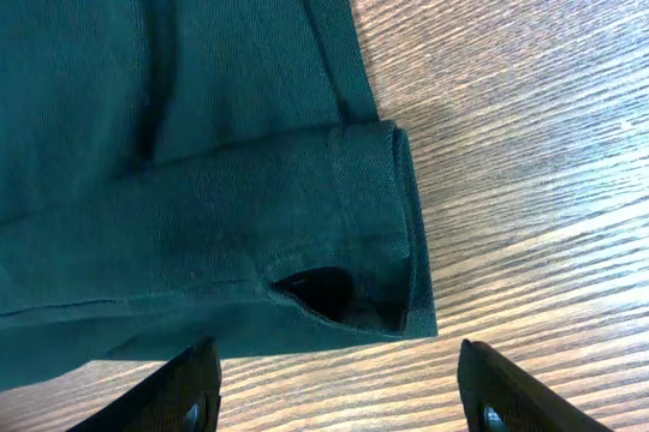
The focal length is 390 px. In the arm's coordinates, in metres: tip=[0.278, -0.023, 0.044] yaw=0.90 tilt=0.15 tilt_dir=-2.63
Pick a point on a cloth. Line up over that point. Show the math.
Cloth: at (192, 198)
Where the gripper would land: (366, 265)
Offset right in the image ~ -0.065 m
Offset up in the image ~ 0.020 m
Image right, in the arm's axes = (cos(yaw), sin(yaw)) = (cos(0.90), sin(0.90)) = (0.622, 0.783)
Image up, in the arm's axes = (-sin(yaw), cos(yaw)) = (-0.783, 0.622)
Move = offset right * image right + offset up * image up = -0.065 * (0.622, 0.783) + 0.020 * (-0.783, 0.622) = (-0.056, -0.038) m
Target = tip + move = (0.278, -0.023) + (-0.056, -0.038) = (0.222, -0.061) m
Length of the move = sqrt((-0.056)**2 + (-0.038)**2) = 0.068 m
Lined up before moving (within 0.02 m)? 0.068 >= 0.02, so no
